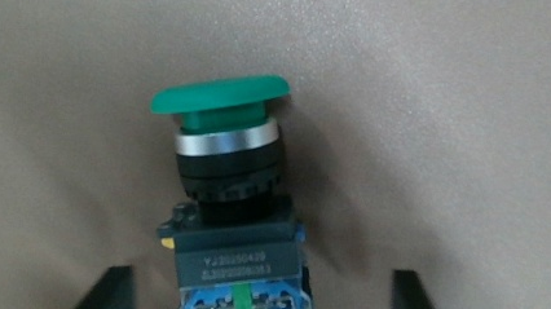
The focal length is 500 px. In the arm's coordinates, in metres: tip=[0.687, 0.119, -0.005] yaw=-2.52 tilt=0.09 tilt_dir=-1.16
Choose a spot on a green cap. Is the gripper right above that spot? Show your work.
Green cap: at (221, 104)
Spot straight below the gripper: (267, 287)
Gap right in the picture ≈ -0.009 m
Gap up in the picture ≈ 0.061 m
Picture right, in the arm's axes = (cos(yaw), sin(yaw)) = (cos(-2.52), sin(-2.52)) = (-0.813, -0.582)
Picture up, in the arm's axes = (-sin(yaw), cos(yaw)) = (0.582, -0.813)
Move = gap right · picture right + gap up · picture up = -0.009 · (-0.813, -0.582) + 0.061 · (0.582, -0.813) = (0.043, -0.044) m
New position = tip + move = (0.687, 0.119) + (0.043, -0.044) = (0.730, 0.075) m
Distance to move = √(0.043² + (-0.044)²) = 0.062 m
Lined up (within 0.02 m)? 0.062 ≥ 0.02, so no
